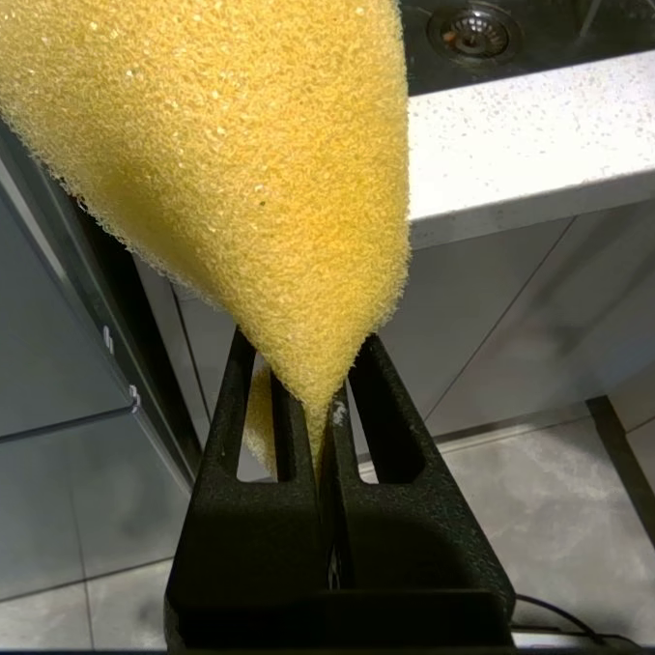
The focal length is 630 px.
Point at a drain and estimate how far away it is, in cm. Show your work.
Location: (473, 33)
Opposite edges: (428, 34), (521, 34)
Apparent size = 521 - 428 = 93 px
Actual size ≈ 11.4 cm
Distance from the camera = focal length × actual size / apparent size = 630 × 11.4 / 93 = 77.2 cm
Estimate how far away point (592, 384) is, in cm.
94.8
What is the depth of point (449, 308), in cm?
55.6
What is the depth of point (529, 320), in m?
0.63
